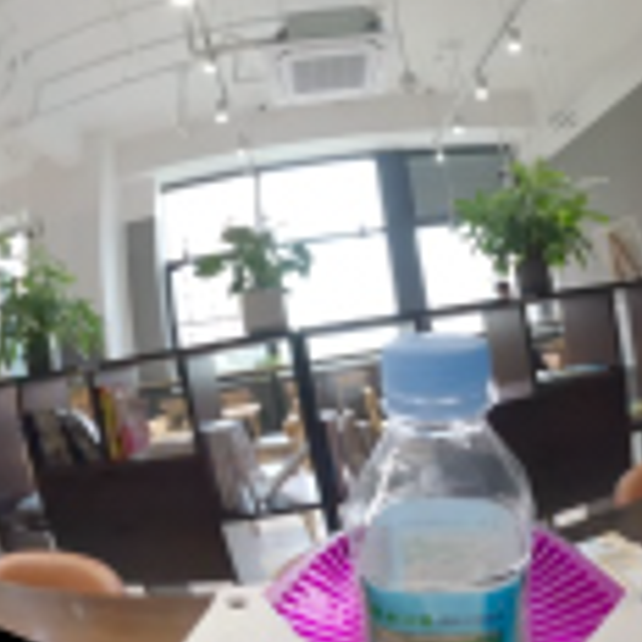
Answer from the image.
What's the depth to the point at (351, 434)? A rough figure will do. 153 centimeters.
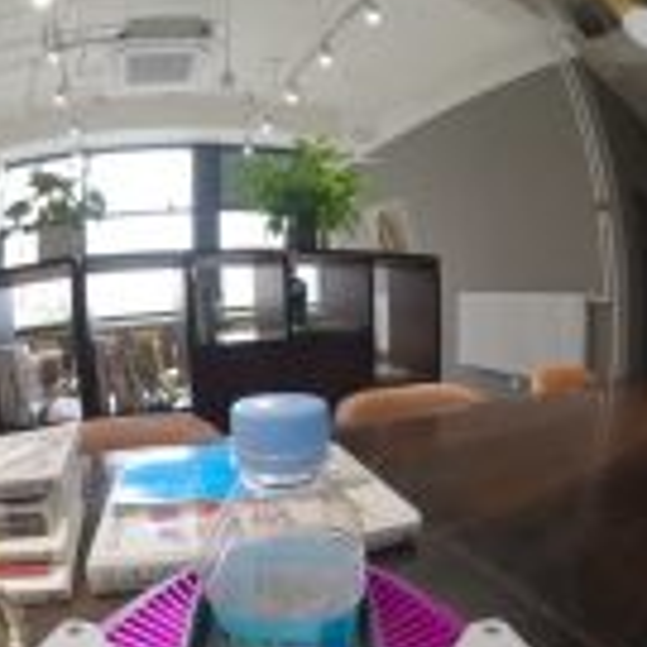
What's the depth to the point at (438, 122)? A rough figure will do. 420 centimeters.
